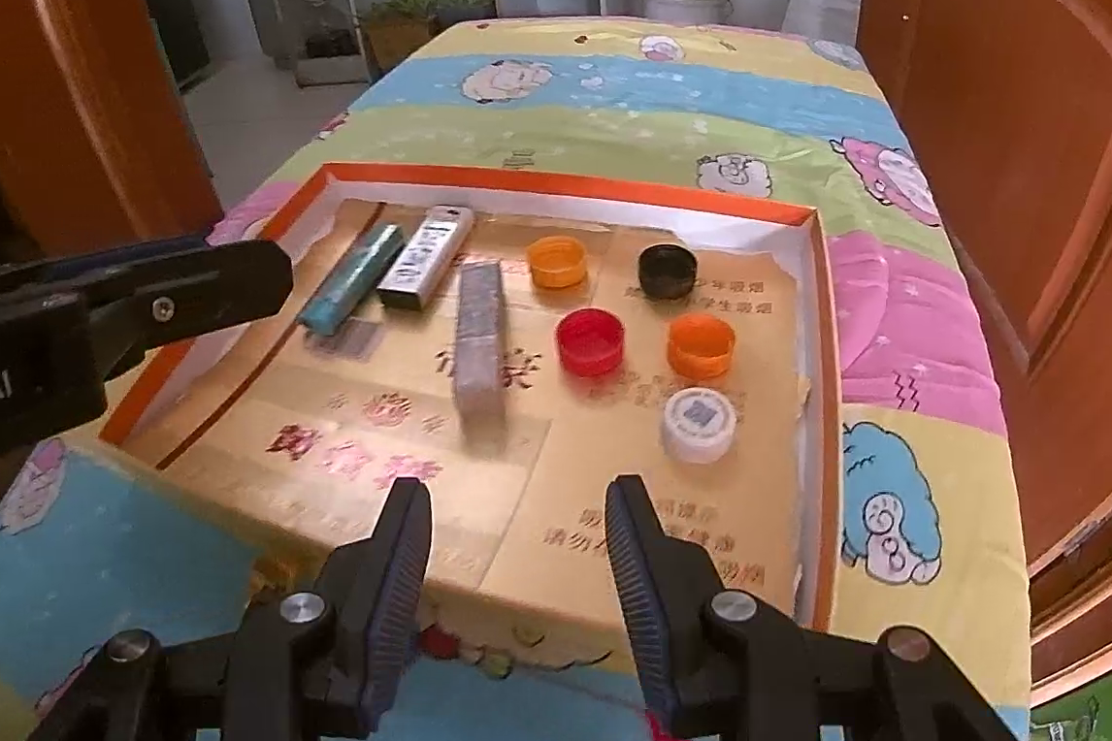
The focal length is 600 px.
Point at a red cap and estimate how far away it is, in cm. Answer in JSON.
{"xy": [590, 338], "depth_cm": 26.8}
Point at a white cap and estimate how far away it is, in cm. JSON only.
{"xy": [699, 416], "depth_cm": 22.4}
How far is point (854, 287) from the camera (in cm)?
28.3
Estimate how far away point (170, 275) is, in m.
0.108
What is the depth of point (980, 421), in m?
0.220
